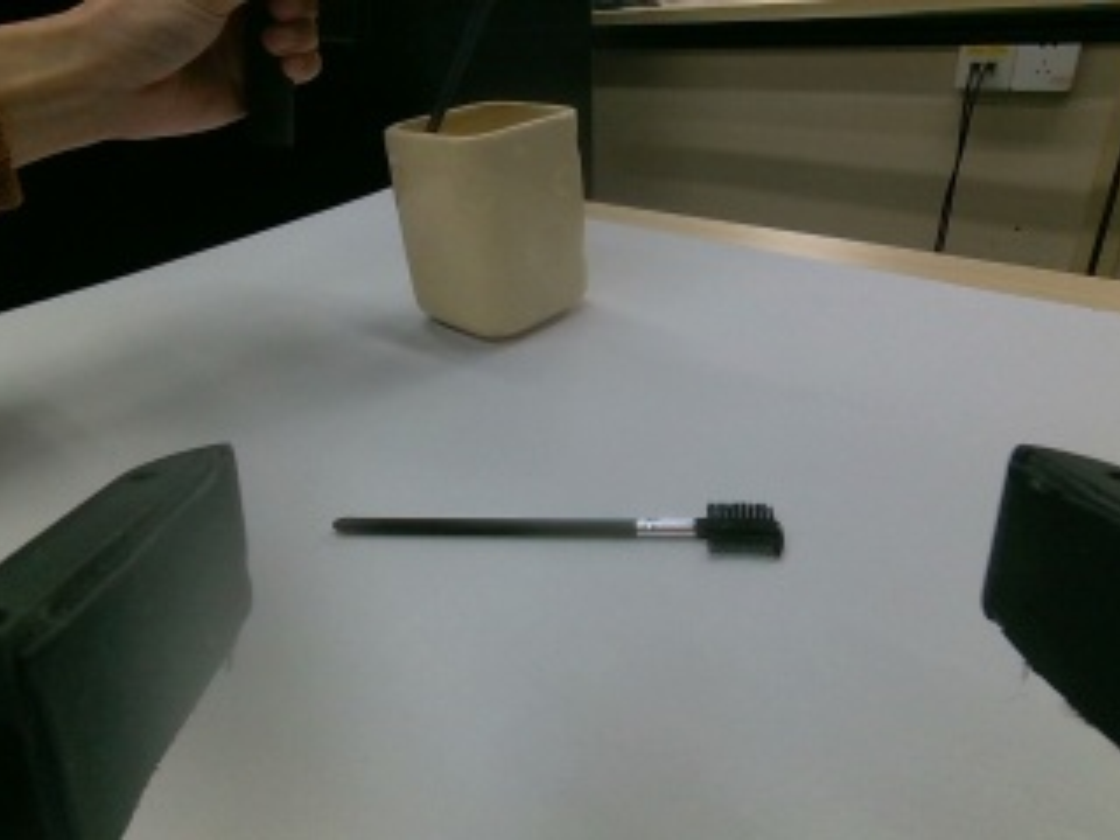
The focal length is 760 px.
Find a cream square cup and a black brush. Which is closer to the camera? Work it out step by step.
Cream square cup: pixel (488, 176), depth ~ 36.8 cm
Black brush: pixel (740, 530), depth ~ 26.1 cm
Depths: 26.1 < 36.8
Closer: black brush
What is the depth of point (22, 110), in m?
0.325
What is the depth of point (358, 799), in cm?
19.3
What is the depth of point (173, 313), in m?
0.511
